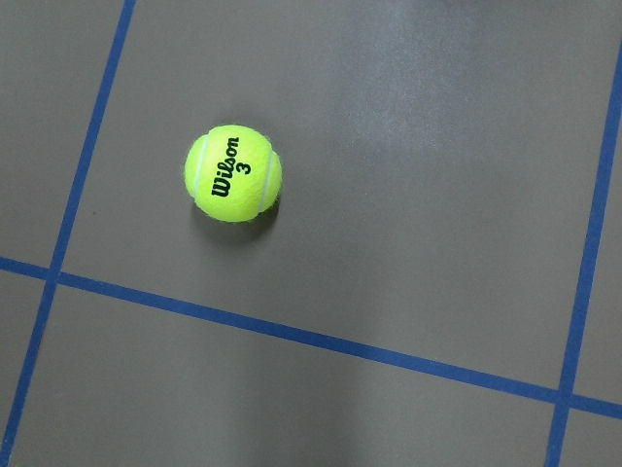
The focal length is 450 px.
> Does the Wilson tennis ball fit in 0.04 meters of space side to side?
no
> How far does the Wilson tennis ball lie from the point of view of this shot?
0.296 meters
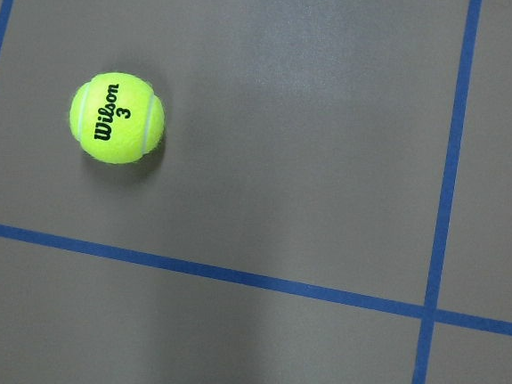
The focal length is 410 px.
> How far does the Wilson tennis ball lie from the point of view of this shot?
0.287 meters
